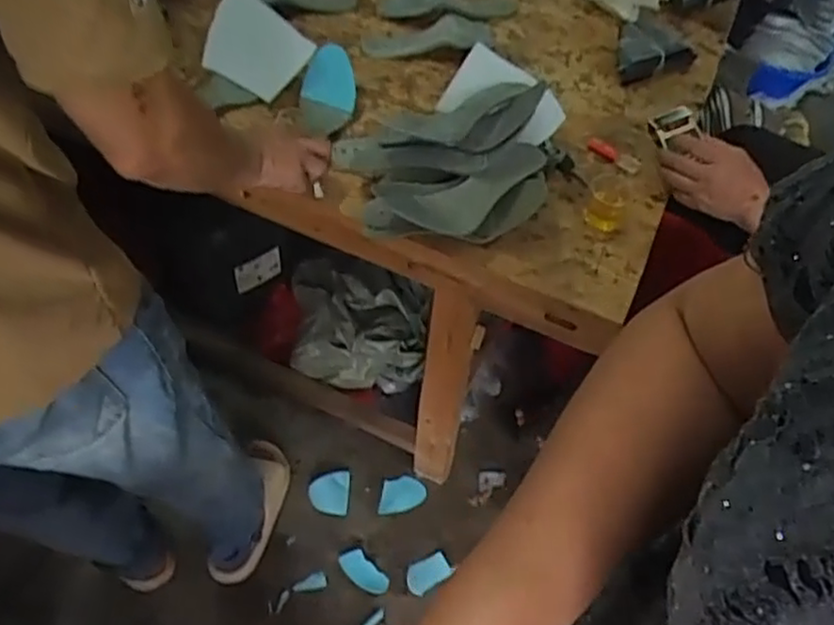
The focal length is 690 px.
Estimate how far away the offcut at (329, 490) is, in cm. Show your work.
Opposite edges: (337, 469), (337, 516)
True size ≈ 9.5 cm
Size in pixels = 516 - 469 = 47 px
Distance from the camera = focal length · true size / size in pixels = 690 · 9.5 / 47 = 139.5 cm
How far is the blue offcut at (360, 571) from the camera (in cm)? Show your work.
Opposite edges: (344, 551), (382, 594)
True size ≈ 10.8 cm
Size in pixels = √((382 - 344)² + (594 - 551)²) = 57 px
Distance from the camera = focal length · true size / size in pixels = 690 · 10.8 / 57 = 130.7 cm
